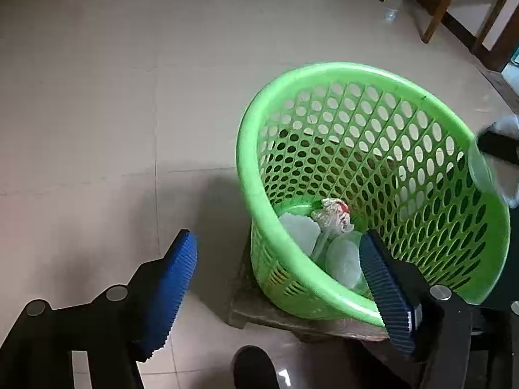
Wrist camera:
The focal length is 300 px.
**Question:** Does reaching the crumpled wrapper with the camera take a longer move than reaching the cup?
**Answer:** yes

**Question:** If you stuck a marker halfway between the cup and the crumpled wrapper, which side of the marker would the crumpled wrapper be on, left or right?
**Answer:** left

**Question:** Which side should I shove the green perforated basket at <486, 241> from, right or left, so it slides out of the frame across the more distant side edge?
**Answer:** right

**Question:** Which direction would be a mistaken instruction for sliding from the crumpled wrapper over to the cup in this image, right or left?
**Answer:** left

